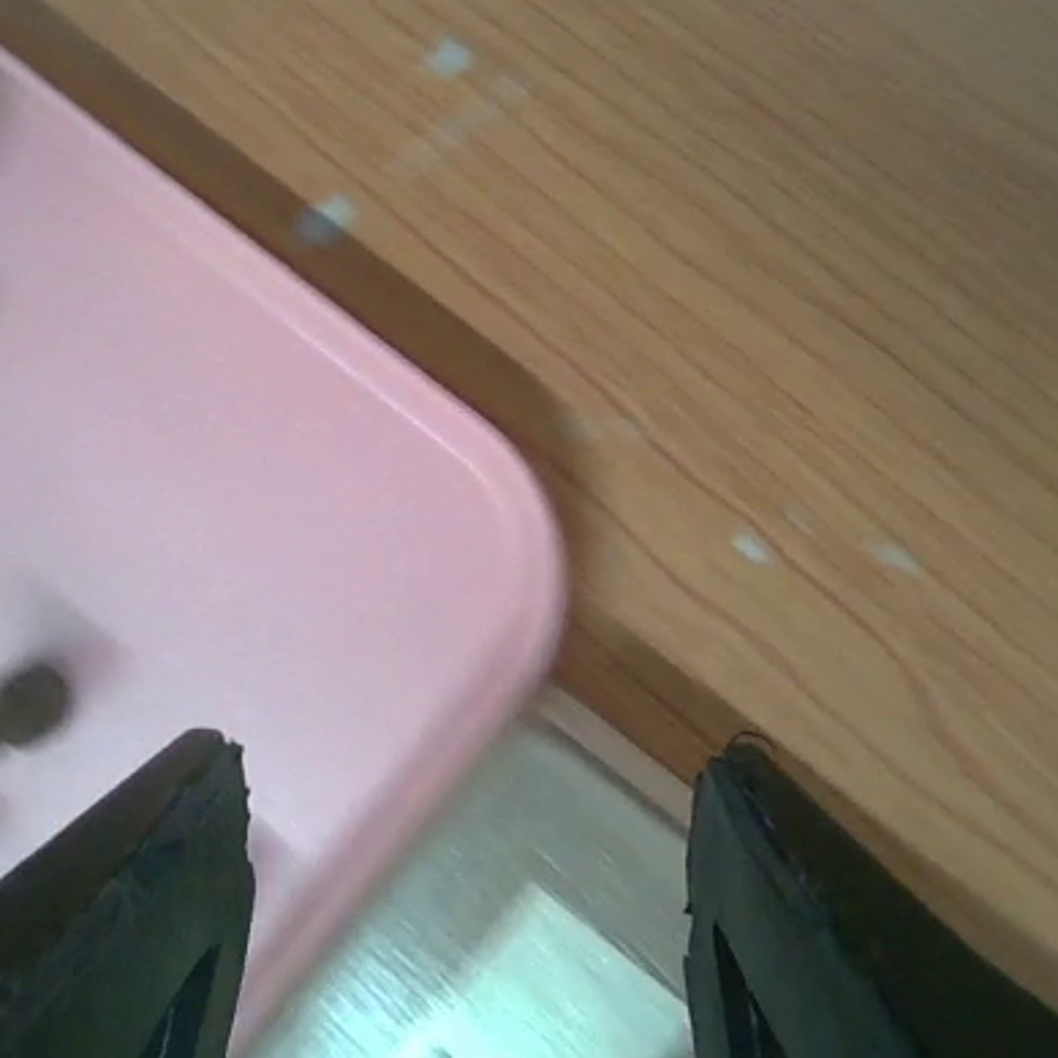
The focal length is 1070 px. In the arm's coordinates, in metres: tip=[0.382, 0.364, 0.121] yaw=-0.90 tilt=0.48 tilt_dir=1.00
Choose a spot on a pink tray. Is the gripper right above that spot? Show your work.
Pink tray: pixel (153, 469)
Going straight down, the gripper lands at: (573, 602)
Offset right in the image ≈ -0.082 m
Offset up in the image ≈ 0.024 m
Image right, in the arm's axes = (cos(yaw), sin(yaw)) = (cos(-0.90), sin(-0.90)) = (0.622, -0.783)
Image up, in the arm's axes = (-sin(yaw), cos(yaw)) = (0.783, 0.622)
Move = offset right × image right + offset up × image up = -0.082 × (0.622, -0.783) + 0.024 × (0.783, 0.622) = (-0.032, 0.079) m
New position = tip + move = (0.382, 0.364) + (-0.032, 0.079) = (0.350, 0.443) m
Distance to move = √((-0.032)² + 0.079²) = 0.085 m
Lined up (within 0.02 m)? 0.085 ≥ 0.02, so no
